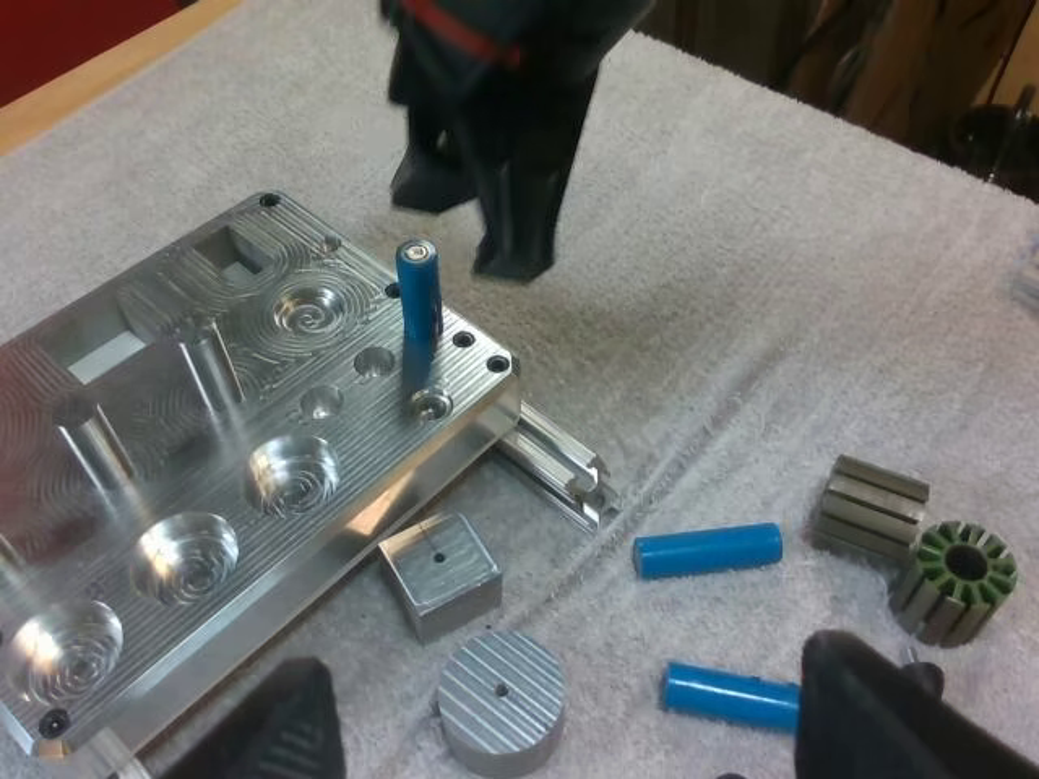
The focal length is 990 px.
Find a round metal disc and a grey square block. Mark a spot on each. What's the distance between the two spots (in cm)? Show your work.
Round metal disc: pixel (499, 693), depth ≈ 38.8 cm
Grey square block: pixel (445, 576), depth ≈ 41.3 cm
Difference in the image plane ≈ 4.7 cm
Depth difference = 41.3 - 38.8 = 2.5 cm
Distance = √(difference in the image plane² + depth difference²) = √(4.7² + 2.5²) = 5.3 cm
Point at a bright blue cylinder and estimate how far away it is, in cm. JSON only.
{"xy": [416, 255], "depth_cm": 42.3}
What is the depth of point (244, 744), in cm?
8.5
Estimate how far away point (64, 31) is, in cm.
69.2
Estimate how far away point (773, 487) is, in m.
0.477
